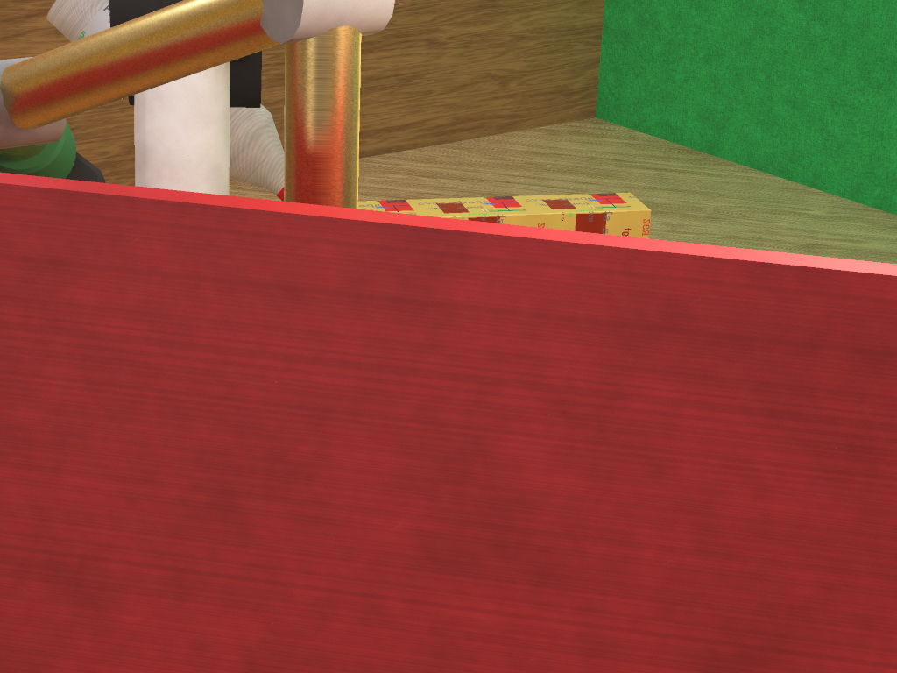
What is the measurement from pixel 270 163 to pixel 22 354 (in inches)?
33.47

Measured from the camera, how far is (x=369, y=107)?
5.468 meters

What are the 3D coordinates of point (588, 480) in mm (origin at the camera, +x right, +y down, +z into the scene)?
(80, 82, 1058)

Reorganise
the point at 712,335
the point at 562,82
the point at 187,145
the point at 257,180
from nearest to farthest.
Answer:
the point at 712,335 → the point at 187,145 → the point at 257,180 → the point at 562,82

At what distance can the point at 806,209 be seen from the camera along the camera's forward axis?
523.8 centimetres

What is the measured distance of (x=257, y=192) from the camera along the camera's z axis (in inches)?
202.38

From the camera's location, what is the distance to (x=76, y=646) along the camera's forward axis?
3.813ft

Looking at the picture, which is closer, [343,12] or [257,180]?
[343,12]

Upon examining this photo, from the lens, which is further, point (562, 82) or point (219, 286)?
point (562, 82)

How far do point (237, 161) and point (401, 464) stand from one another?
0.892m

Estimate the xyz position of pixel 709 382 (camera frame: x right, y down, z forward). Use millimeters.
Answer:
(144, 25, 1024)

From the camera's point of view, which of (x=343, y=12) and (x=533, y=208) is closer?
(x=343, y=12)

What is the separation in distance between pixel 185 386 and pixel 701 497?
30.4 cm

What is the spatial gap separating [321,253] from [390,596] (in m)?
0.216

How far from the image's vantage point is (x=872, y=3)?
515.3 centimetres

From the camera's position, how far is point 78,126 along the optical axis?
4.860 meters

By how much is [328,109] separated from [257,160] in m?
0.827

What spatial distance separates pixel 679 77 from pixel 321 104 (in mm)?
4785

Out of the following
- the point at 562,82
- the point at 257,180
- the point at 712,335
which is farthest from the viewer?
the point at 562,82

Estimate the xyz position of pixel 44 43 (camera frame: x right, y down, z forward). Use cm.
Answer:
(-102.6, -74.4, 472.1)

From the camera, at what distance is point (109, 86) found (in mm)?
1178

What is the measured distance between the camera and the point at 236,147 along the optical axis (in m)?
1.901

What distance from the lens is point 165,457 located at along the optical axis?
1.103 meters
